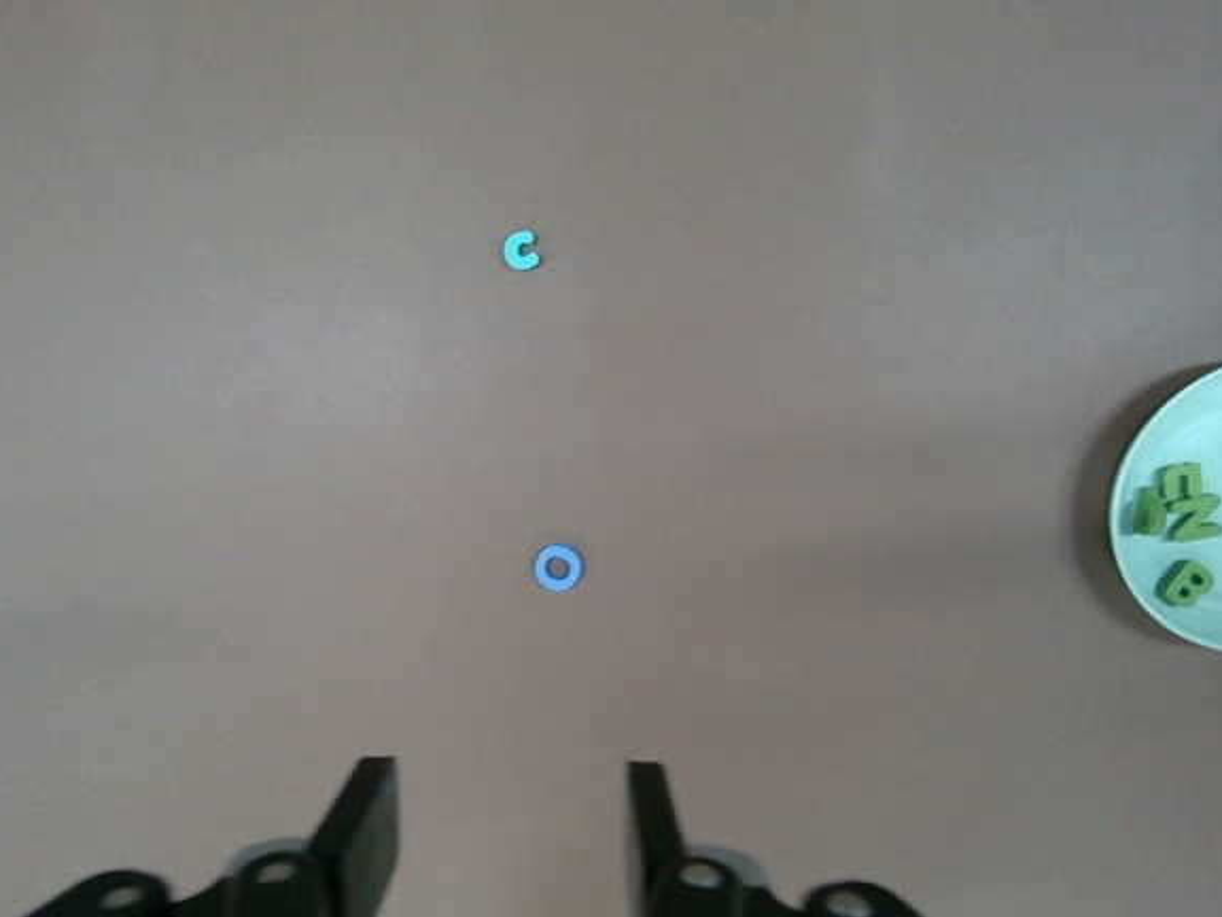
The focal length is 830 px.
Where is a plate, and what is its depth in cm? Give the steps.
Position in the image: (1189, 429)
Edge pixels: (1172, 398), (1172, 631)
Size in the image = 631 - 398 = 233 px
Actual size ~ 15.6 cm
Distance = focal length * actual size / size in the image = 830 * 15.6 / 233 = 55.6 cm
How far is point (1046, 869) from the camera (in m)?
0.61
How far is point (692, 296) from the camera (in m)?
0.56
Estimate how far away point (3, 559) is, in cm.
62.1
